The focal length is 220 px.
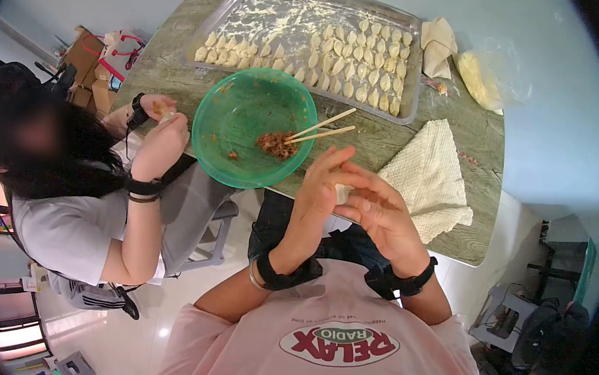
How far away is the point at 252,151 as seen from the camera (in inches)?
17.61

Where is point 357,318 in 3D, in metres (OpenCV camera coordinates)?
(0.075, 0.164, 0.235)

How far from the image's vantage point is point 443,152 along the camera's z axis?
1.372 ft

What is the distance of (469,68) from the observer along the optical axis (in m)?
0.404

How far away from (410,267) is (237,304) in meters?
0.243

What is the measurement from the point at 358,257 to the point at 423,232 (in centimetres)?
14.8

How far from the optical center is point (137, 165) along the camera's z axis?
0.267 m

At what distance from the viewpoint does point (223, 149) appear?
17.39 inches

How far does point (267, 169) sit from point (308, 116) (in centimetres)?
13.7

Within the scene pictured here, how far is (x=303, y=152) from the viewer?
14.73 inches

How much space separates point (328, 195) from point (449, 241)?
1.233ft

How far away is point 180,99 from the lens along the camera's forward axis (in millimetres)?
482

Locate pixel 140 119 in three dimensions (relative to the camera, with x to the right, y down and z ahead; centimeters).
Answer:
(-39.8, -17.0, 42.9)

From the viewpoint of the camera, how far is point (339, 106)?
1.462ft

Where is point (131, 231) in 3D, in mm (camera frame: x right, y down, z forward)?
(-276, 77, 281)

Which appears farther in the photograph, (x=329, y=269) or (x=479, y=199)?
(x=479, y=199)

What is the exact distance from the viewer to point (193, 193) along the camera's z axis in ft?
1.945

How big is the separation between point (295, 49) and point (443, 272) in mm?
1428

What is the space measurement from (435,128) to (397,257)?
0.330m
